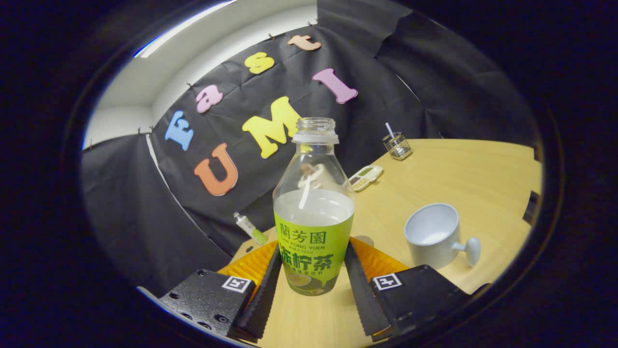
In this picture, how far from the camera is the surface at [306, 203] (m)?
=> 0.092m
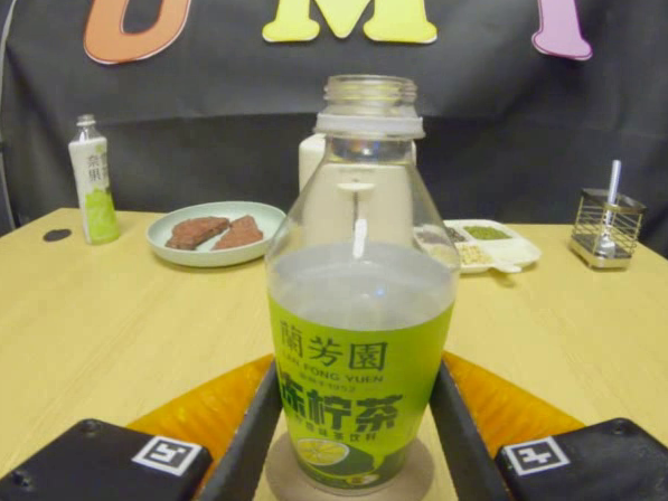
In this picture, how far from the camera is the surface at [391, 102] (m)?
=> 0.093m
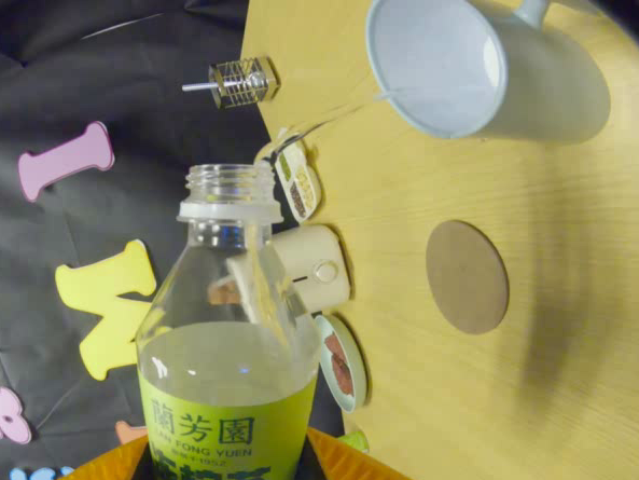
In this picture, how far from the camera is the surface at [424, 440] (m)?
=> 0.434m
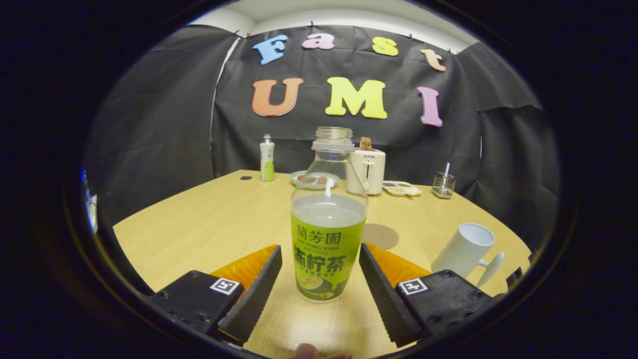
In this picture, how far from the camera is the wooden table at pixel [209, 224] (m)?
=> 0.268m
